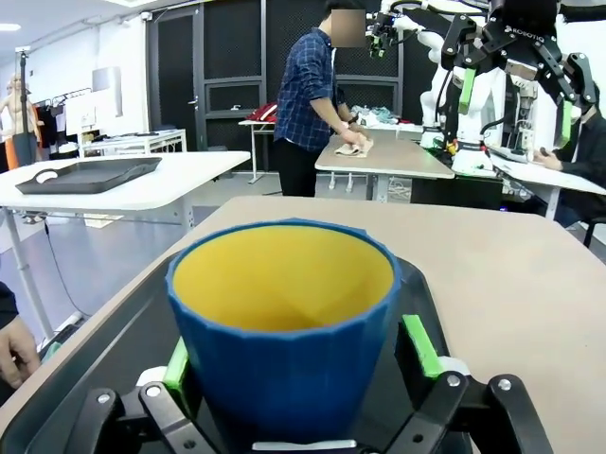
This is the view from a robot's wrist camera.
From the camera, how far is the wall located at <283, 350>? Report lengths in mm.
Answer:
77 millimeters.
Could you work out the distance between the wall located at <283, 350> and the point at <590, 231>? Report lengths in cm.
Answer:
281.9 centimeters.
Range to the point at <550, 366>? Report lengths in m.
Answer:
0.203 meters.
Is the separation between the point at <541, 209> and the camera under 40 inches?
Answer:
Nope.
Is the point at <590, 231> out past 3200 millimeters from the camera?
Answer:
Nope.
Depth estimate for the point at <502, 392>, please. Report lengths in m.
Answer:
0.081 meters.
